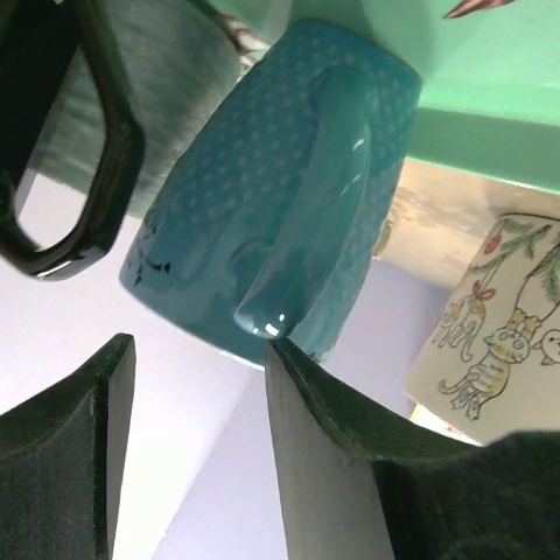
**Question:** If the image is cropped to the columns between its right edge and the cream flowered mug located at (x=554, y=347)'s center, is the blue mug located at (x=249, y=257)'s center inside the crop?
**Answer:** no

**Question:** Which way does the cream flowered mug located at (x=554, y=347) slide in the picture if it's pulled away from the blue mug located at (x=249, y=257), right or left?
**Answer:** right

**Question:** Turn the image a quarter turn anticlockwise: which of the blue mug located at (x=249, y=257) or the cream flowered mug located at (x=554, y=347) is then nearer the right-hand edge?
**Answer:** the cream flowered mug

